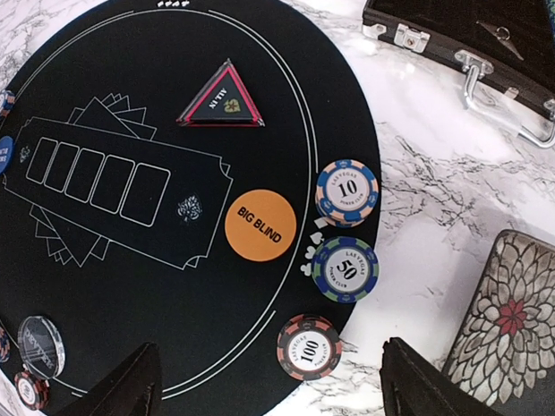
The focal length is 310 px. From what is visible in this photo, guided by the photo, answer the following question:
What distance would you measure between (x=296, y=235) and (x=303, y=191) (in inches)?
1.23

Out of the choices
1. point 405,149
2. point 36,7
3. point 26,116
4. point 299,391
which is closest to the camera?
point 299,391

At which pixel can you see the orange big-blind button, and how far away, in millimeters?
(260,224), 208 millimeters

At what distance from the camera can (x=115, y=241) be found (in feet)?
0.722

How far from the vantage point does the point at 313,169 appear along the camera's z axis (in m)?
0.216

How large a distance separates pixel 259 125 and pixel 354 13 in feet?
0.493

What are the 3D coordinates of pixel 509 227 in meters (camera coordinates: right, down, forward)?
(0.181, 0.016, 0.194)

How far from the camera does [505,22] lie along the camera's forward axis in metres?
0.216

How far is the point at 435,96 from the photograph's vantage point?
0.724 feet

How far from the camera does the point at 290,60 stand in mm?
237

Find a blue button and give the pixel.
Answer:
(0, 156)

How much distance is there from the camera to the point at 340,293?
17.7 centimetres

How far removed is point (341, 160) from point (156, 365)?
0.524ft

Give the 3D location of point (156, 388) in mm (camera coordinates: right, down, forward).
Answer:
(-40, 60, 85)

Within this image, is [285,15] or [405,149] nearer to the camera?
[405,149]

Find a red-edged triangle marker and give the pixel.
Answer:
[220, 100]

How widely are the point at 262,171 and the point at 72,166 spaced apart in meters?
0.180

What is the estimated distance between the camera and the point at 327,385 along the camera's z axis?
0.611 feet

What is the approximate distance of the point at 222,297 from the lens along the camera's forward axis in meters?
0.203

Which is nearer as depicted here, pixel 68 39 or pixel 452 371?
pixel 452 371
